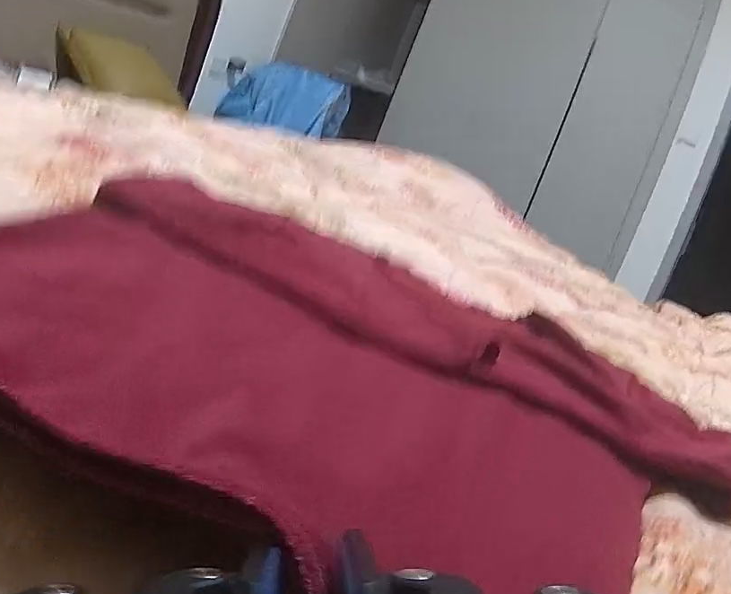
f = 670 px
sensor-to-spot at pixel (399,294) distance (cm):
52
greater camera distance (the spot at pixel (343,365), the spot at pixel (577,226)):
spot at pixel (577,226)
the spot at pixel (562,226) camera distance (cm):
289
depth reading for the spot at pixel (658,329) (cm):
107
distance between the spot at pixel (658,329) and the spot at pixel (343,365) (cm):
87
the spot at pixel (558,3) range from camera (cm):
281
